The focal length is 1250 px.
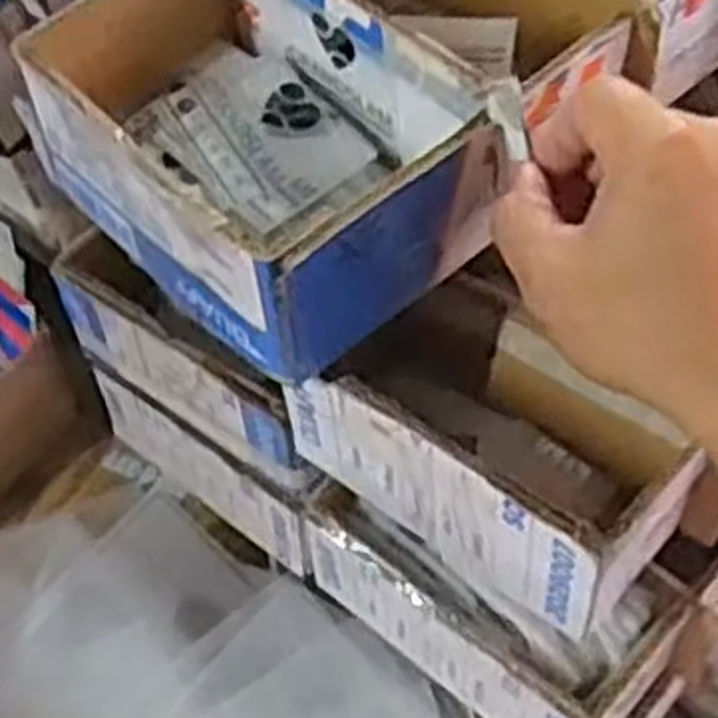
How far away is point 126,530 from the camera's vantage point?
2.305 ft

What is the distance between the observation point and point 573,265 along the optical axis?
0.401 metres

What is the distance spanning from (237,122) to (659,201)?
18.7 centimetres

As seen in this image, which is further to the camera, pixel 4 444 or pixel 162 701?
pixel 4 444

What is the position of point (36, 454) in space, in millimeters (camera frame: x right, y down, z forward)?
(-198, 59, 760)

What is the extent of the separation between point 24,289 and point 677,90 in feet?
1.223

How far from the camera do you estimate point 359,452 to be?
0.498 m

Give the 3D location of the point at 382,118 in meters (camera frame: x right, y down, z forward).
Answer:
(0.009, -0.093, 0.500)

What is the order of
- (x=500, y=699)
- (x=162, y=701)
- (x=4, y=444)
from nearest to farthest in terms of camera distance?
1. (x=500, y=699)
2. (x=162, y=701)
3. (x=4, y=444)

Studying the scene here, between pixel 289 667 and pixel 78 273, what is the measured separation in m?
0.243

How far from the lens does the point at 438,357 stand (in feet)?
1.735

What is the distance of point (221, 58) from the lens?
532mm

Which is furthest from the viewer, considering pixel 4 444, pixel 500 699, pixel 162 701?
pixel 4 444

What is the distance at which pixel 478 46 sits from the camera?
0.479 meters

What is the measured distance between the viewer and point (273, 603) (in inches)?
27.19

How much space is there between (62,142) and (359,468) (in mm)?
172

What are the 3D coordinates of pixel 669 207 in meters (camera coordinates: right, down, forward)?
(0.094, -0.045, 0.385)

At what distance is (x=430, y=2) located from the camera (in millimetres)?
557

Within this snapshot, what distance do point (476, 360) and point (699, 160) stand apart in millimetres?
163

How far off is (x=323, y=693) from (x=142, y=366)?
20.4 cm

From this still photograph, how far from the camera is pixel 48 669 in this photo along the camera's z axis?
0.665 metres

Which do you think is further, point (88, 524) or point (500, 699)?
point (88, 524)
